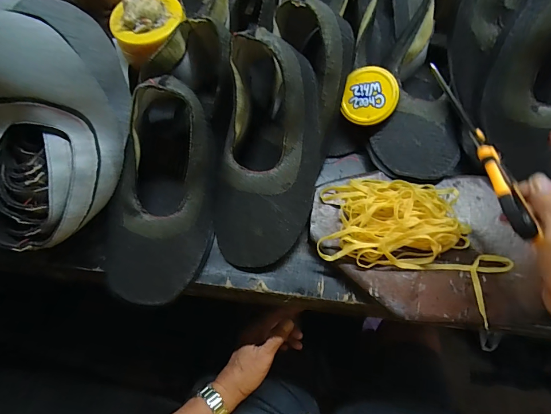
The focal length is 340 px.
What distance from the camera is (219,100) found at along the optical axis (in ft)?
1.293

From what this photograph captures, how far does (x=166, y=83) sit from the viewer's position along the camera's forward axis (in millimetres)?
338

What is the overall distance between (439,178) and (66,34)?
42.8 centimetres

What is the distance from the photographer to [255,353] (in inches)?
16.67

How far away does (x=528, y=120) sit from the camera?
1.208ft

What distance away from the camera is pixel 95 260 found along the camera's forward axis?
0.393 m

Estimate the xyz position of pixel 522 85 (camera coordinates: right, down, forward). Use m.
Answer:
(0.266, -0.131, 0.362)

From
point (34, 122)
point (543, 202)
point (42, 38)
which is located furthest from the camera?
point (34, 122)

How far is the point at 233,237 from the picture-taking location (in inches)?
15.10

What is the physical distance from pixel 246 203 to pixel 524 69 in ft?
1.078

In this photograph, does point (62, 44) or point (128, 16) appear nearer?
point (62, 44)

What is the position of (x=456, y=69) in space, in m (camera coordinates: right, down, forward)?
(0.224, -0.169, 0.414)

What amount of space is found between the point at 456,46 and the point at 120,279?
0.484m

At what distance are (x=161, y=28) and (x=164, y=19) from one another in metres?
0.011

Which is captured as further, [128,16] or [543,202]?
[128,16]

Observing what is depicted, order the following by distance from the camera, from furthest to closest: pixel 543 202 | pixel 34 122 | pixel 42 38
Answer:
pixel 34 122 > pixel 42 38 > pixel 543 202

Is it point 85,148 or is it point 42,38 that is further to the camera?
point 85,148

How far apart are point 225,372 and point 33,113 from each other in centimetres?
36.4

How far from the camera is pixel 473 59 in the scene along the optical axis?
398 mm

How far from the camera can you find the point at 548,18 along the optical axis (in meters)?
0.330

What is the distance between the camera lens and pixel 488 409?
967mm

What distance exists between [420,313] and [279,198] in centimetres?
19.0

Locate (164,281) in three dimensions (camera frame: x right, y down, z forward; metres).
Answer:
(-0.122, 0.081, 0.369)
